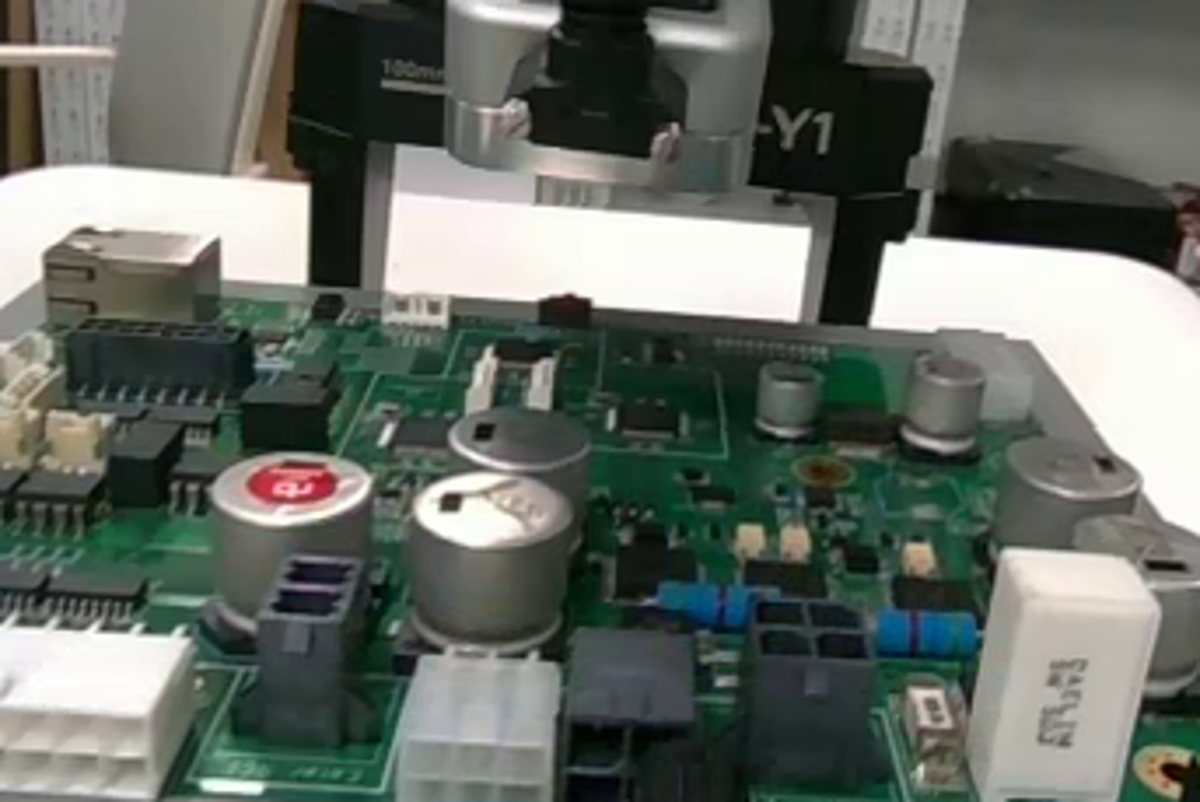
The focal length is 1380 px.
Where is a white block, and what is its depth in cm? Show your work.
Location: (1061, 670)
Endpoints: (1040, 801), (1085, 553)
Apparent size = sqrt((1085 - 1040)**2 + (801 - 553)**2) = 252 px
Real size ~ 2.5 cm
Distance = focal length * real size / apparent size = 1380 * 2.5 / 252 = 13.7 cm
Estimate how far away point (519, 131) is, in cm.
15.9
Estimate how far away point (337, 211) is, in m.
0.266
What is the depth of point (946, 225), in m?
2.681
